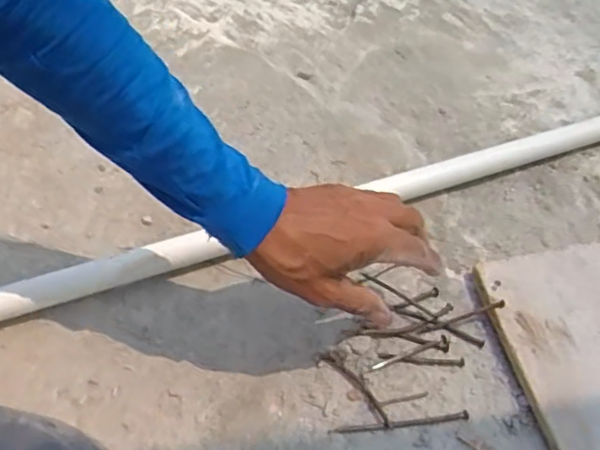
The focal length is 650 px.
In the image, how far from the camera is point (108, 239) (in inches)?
22.77

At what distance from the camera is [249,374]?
507mm

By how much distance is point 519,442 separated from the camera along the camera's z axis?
19.26 inches

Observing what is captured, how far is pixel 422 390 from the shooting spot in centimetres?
51.1

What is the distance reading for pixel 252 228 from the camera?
0.409 meters

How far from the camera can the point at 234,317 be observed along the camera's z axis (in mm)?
534

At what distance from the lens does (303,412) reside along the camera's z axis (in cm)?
49.2

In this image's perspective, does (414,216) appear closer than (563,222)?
Yes

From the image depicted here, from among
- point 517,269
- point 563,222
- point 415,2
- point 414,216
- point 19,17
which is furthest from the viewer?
point 415,2

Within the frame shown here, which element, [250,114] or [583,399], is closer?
[583,399]

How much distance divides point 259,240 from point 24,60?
0.550 ft

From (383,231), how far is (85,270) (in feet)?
0.820

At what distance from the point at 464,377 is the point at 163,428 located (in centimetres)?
23.8

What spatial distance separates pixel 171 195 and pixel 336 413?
21.2cm

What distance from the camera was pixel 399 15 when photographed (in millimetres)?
828

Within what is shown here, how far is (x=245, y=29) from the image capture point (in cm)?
78.1

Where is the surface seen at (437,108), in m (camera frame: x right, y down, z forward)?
(0.152, -0.129, 0.723)

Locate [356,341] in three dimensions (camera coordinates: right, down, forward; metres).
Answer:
(0.045, 0.094, 0.526)

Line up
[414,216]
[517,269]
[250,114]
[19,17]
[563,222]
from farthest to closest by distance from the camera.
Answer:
[250,114], [563,222], [517,269], [414,216], [19,17]

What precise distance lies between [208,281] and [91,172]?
0.167 meters

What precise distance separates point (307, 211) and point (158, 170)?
97mm

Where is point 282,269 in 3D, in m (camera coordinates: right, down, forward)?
(-0.011, 0.028, 0.418)
